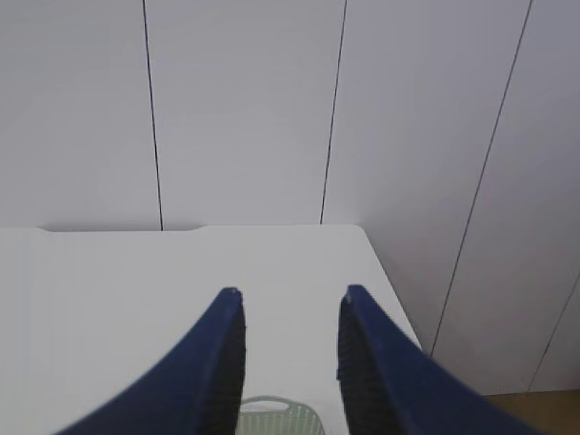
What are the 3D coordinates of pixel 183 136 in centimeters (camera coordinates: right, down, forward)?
(-23.2, -17.6, 101.4)

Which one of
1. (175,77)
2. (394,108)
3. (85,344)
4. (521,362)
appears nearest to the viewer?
(85,344)

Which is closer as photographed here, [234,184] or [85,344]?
[85,344]

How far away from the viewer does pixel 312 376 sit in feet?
2.570

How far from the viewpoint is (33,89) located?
0.938 m

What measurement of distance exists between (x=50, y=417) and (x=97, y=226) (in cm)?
51.3

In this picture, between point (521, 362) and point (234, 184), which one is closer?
point (234, 184)

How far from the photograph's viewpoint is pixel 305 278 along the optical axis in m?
1.005

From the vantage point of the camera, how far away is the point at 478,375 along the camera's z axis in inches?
62.04

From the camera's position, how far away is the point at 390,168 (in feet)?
3.632

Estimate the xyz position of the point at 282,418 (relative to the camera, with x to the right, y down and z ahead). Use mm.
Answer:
(-10, 269, 640)

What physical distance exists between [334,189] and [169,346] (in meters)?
0.524

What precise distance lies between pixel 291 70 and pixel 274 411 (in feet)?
2.118

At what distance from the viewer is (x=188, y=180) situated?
3.522 ft

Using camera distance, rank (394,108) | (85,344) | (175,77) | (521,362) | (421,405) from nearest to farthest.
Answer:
1. (421,405)
2. (85,344)
3. (175,77)
4. (394,108)
5. (521,362)

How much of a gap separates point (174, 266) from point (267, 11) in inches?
21.96

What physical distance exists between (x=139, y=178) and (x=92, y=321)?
1.107 feet

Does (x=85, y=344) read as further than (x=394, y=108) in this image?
No

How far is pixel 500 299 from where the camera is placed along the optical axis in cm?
138.7

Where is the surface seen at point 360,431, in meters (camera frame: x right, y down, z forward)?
(0.015, 0.044, 0.099)

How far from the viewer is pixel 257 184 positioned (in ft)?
3.597

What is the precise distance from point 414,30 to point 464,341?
38.50 inches

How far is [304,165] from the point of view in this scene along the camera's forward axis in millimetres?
1078
